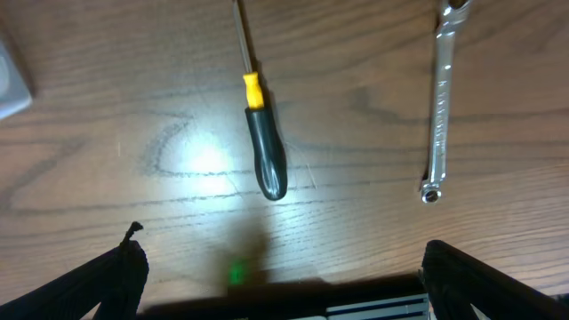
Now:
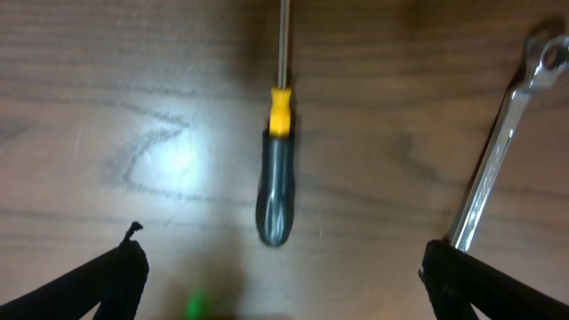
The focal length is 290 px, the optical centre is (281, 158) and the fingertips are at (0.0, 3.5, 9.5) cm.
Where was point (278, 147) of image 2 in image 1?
[257, 119]
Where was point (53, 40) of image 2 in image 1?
[90, 76]
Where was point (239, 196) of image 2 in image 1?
[243, 165]
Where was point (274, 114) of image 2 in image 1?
[248, 93]
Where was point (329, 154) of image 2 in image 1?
[303, 117]
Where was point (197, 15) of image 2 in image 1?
[179, 34]
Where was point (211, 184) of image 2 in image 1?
[219, 160]
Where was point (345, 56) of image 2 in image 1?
[293, 38]
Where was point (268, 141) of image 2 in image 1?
[249, 116]
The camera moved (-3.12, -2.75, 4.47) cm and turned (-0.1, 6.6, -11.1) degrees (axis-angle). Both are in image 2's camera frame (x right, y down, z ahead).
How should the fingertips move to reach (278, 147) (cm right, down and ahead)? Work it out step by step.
In image 1: (257, 119)
Lens distortion: small
With the camera's turn undone = (257, 119) rotated by (0.1, -6.6, 11.1) degrees = (231, 111)
Shift in x = 231 - 278 = -47 px
Pixels from centre = 231 - 281 = -50 px
Depth = (focal length · move right - pixels from centre · move ahead) / shift = (290 · (-3.12) - (-50) · 4.47) / (-47) = (-904.8 - (-223.5)) / (-47) = -681.3 / (-47) = 14.5 cm
Right of the camera = (x - centre x) · depth / focal length = (278 - 281) · 14.5 / 290 = -0.1 cm
Down from the camera = (y - centre y) · depth / focal length = (147 - 158) · 14.5 / 290 = -0.6 cm
Offset = (right, down, depth) - fingertips = (-0.1, -0.6, 14.5) - (0.0, 3.5, 9.5) = (-0.1, -4.1, 5.0) cm
If I closed now, would that point be between the fingertips? no
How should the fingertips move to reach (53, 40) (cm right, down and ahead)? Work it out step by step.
In image 1: (90, 76)
Lens distortion: small, but the shift is too small to rely on once the turn is undone
Depth by eye ≈ 13.8 cm
Right of the camera ≈ -11.0 cm
Down from the camera ≈ -5.7 cm
Offset = (right, down, depth) - fingertips = (-11.0, -5.7, 13.8) - (0.0, 3.5, 9.5) = (-11.0, -9.2, 4.3) cm
If I closed now, would that point be between the fingertips? no
